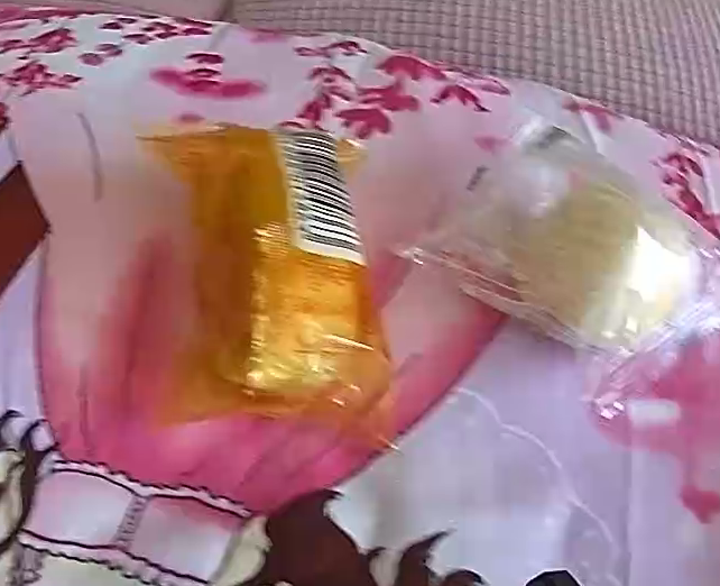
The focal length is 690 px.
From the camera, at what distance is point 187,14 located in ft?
1.235

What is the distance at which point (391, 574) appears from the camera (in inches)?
6.85

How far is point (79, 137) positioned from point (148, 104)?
3.3 centimetres

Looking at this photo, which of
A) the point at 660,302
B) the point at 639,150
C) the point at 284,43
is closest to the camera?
the point at 660,302

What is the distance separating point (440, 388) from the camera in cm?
20.9

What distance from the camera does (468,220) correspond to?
0.710 feet

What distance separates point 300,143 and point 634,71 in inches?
8.46

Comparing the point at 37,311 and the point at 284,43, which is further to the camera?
the point at 284,43

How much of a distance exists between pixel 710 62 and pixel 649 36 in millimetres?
36

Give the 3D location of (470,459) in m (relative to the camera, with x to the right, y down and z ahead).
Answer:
(0.033, 0.048, 0.196)

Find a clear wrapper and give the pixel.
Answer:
(579, 250)

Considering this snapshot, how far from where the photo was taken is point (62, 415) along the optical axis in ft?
0.610

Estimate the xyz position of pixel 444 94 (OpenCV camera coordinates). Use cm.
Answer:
(3.7, -8.3, 28.0)

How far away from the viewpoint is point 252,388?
173 mm

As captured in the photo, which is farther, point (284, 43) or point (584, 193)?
point (284, 43)

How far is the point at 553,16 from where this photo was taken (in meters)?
0.338

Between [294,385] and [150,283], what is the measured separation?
0.225 feet

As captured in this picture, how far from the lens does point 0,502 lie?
6.65 inches
